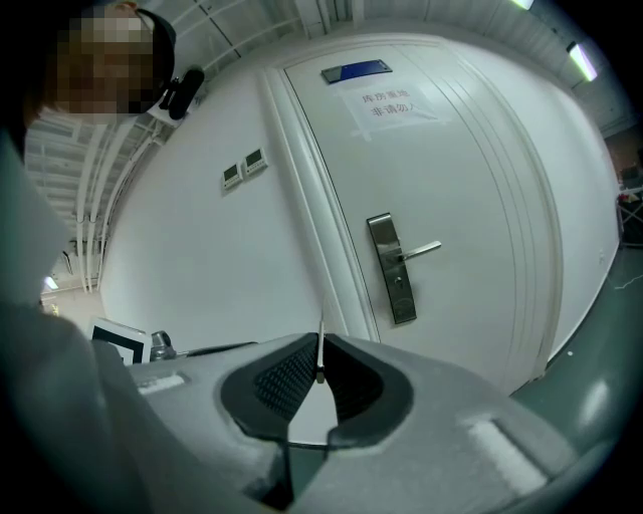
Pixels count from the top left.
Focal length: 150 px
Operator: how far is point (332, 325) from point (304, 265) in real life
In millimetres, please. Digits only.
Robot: 210
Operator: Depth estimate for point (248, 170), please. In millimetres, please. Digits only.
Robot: 478
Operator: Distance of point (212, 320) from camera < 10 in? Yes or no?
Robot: No.
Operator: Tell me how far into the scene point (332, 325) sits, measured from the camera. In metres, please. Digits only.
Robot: 0.456
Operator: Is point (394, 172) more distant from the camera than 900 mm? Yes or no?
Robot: No.
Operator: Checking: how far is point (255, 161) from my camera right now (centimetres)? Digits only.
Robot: 47.0
